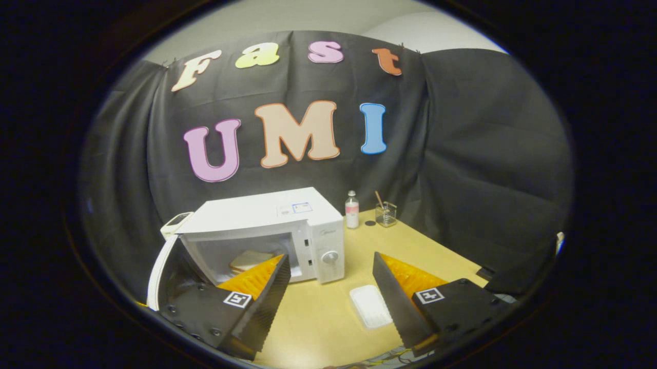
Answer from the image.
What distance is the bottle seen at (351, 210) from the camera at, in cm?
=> Roughly 72.7 cm from the viewpoint.
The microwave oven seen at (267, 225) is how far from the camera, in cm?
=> Estimated at 32.8 cm.
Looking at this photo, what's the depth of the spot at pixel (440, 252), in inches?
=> The spot at pixel (440, 252) sits about 18.4 in away.
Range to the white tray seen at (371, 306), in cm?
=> The depth is 28.7 cm.
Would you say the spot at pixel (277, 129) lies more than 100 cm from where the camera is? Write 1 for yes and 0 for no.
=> 0
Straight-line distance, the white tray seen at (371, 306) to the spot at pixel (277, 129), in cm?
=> Best guess: 77.3 cm.
